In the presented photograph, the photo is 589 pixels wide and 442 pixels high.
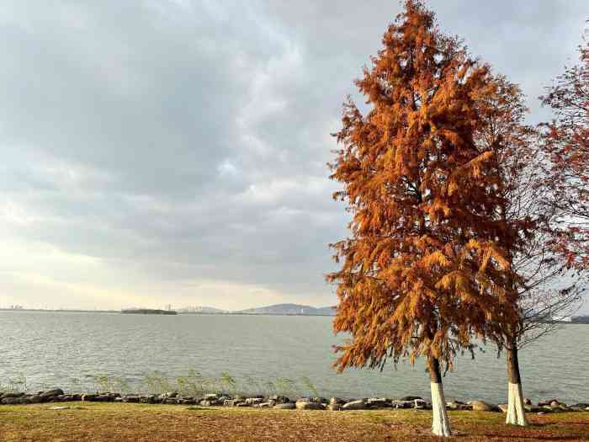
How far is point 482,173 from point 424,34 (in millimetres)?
5340

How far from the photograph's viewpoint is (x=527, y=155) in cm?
1445

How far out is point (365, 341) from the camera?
11844 millimetres

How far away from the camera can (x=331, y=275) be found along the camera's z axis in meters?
12.7

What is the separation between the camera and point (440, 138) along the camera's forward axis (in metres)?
12.6

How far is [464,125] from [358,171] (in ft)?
12.4

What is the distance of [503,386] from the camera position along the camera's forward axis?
31844 millimetres

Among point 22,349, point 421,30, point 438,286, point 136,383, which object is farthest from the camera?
point 22,349

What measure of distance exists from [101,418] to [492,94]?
57.7 ft

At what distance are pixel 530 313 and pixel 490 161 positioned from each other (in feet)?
24.5

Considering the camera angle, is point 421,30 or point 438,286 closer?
point 438,286

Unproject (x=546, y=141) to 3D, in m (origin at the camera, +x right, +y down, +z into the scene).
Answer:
(8.29, -2.60, 12.38)

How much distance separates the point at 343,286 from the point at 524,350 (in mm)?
61984

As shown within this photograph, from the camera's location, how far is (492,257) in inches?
446

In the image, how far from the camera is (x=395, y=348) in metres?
11.9

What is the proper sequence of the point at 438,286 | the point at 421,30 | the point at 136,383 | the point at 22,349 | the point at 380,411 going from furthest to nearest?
the point at 22,349
the point at 136,383
the point at 380,411
the point at 421,30
the point at 438,286

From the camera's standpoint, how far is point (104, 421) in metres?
13.2

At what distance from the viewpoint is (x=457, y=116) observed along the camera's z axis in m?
12.3

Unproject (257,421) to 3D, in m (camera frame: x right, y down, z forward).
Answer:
(-1.38, 7.58, 14.24)

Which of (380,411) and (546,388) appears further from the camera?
(546,388)

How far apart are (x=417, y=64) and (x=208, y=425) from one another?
14788 mm

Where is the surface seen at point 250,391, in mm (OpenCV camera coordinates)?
(-3579, 13770, 30500)

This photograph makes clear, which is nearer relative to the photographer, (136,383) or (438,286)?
(438,286)
